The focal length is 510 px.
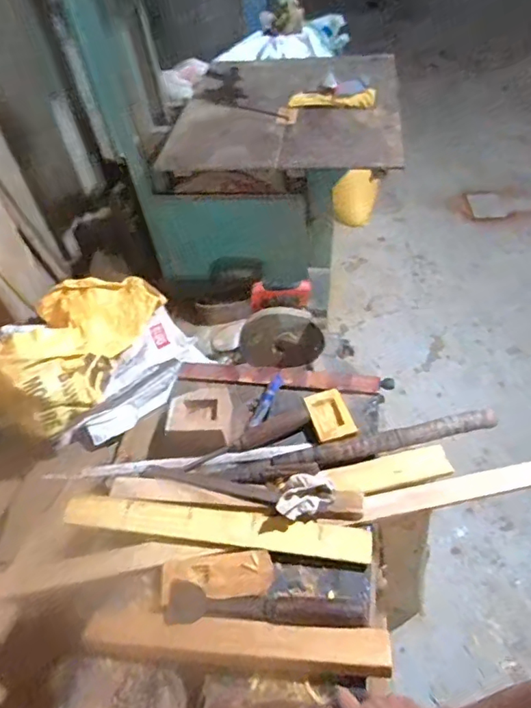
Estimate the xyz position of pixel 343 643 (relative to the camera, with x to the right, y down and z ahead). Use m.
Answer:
(0.103, 0.377, 0.691)

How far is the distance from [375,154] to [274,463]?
0.963m

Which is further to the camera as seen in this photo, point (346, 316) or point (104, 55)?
point (346, 316)

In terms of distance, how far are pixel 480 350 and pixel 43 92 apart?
6.780 feet

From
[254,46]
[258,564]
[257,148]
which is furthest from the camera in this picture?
[254,46]

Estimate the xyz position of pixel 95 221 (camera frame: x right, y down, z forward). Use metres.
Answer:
(-0.736, -0.577, 2.202)

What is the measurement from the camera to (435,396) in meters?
1.754

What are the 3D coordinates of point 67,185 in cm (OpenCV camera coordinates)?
(-92.2, -78.9, 236.1)

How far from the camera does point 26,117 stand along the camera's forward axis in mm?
2138

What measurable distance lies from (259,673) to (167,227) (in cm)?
149.7

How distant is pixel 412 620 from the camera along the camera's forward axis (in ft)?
4.278

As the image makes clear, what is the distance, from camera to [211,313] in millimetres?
2083

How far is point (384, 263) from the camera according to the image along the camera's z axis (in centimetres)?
233.8

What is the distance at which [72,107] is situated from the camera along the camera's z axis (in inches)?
88.84

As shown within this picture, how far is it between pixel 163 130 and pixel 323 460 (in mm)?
1417

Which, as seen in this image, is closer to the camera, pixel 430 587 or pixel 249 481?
pixel 249 481

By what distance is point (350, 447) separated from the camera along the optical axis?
844 mm

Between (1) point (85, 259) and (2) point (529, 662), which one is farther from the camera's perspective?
(1) point (85, 259)

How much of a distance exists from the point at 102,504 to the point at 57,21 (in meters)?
2.060

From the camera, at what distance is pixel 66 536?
0.985m

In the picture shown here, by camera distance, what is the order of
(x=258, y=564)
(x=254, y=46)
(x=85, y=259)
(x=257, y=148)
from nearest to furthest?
(x=258, y=564), (x=257, y=148), (x=254, y=46), (x=85, y=259)

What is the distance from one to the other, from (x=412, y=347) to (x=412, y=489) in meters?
1.228

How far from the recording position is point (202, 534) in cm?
78.7
